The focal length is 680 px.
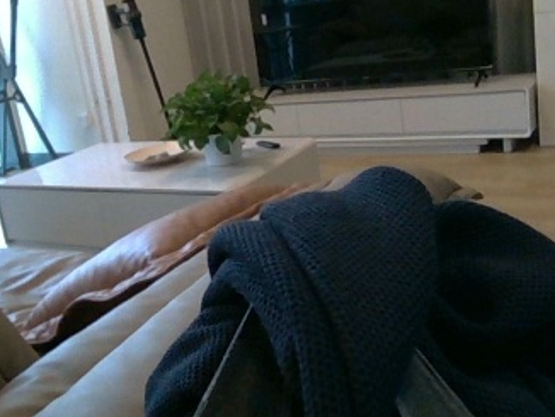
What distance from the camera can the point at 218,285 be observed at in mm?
90

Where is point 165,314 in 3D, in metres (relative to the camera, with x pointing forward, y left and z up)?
(0.714, 0.117, -0.110)

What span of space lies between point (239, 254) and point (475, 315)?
0.04 m

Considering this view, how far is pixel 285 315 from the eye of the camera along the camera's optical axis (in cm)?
7.7

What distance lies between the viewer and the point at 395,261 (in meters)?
0.09

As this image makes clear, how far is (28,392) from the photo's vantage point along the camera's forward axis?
24.87 inches

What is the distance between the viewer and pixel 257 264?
0.270 ft

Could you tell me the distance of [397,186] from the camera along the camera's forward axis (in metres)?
0.10

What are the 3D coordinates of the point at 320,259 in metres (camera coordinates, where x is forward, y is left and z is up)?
(0.080, -0.005, -0.006)

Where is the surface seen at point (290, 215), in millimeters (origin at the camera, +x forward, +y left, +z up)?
(89, -2, -1)

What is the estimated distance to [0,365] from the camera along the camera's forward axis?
74.8 centimetres

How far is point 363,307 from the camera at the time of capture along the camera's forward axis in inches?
3.00

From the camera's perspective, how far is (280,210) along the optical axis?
0.298ft
